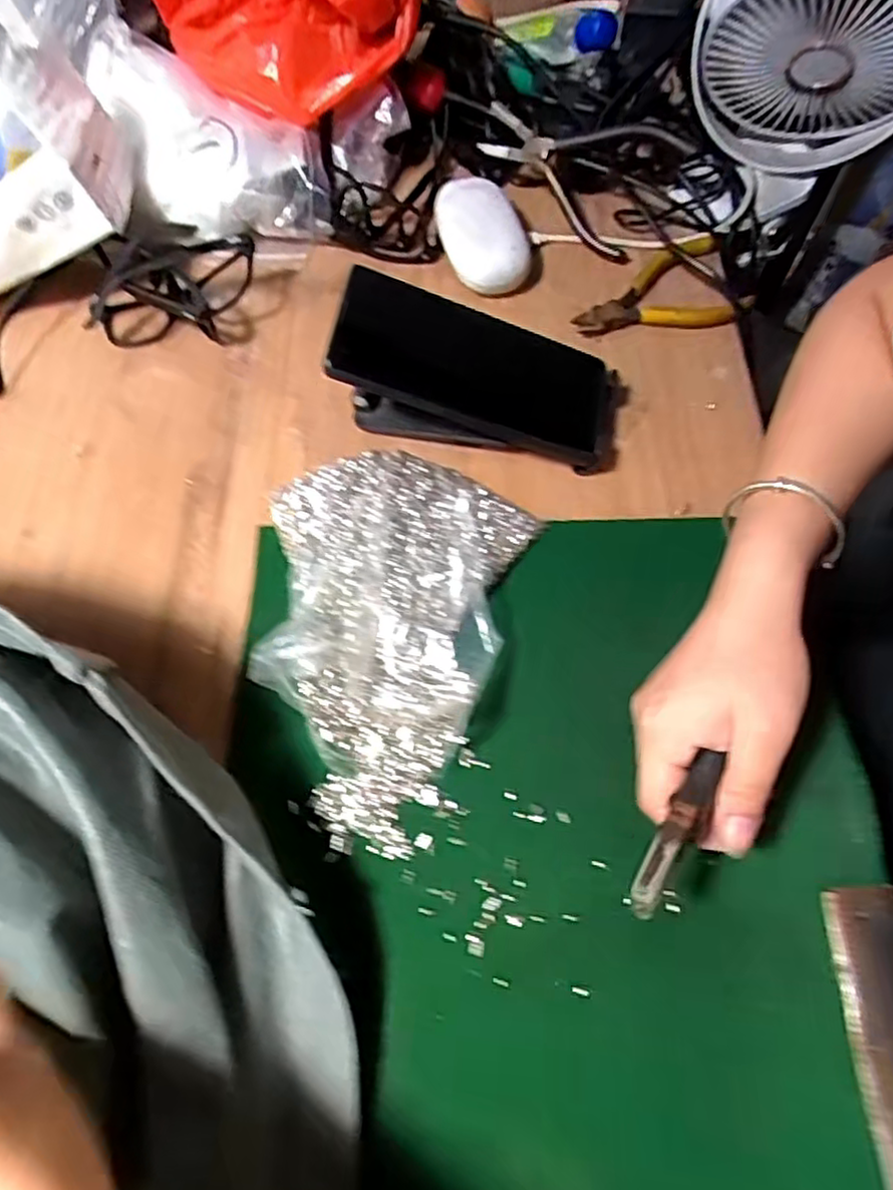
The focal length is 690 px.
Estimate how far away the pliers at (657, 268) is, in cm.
47.0
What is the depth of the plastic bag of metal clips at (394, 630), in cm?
35.9
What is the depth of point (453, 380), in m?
0.381
